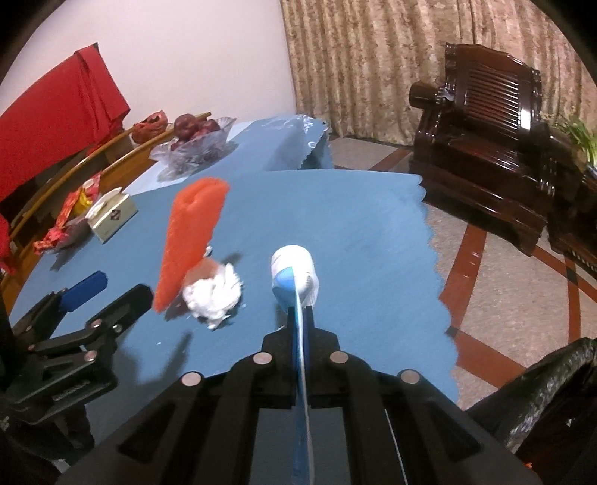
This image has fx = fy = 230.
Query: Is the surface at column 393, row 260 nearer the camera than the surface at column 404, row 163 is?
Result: yes
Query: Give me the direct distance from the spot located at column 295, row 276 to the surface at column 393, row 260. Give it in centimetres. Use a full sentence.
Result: The actual distance between the spot located at column 295, row 276 and the surface at column 393, row 260 is close to 14.0 cm.
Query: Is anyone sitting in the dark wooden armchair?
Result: No, it's empty.
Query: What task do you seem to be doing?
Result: You seem to be handling small items on a table covered with a blue cloth, possibly to pick up or tidy them.
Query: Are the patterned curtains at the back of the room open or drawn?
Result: The patterned curtains are drawn closed.
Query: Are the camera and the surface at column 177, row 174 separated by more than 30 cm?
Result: yes
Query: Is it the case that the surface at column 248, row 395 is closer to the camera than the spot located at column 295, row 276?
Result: yes
